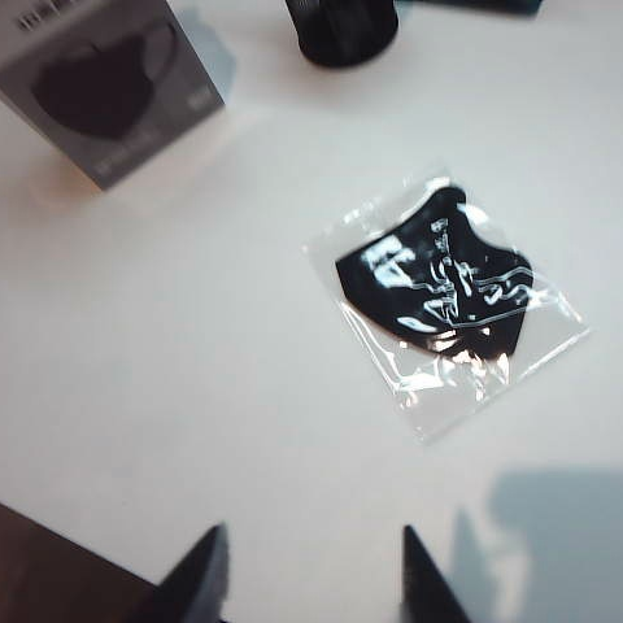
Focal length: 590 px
Quick one: gripper-relative move to the mask box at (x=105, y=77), all three components, in m? Move the gripper 0.178 m to the left, 0.005 m up and 0.364 m forward.
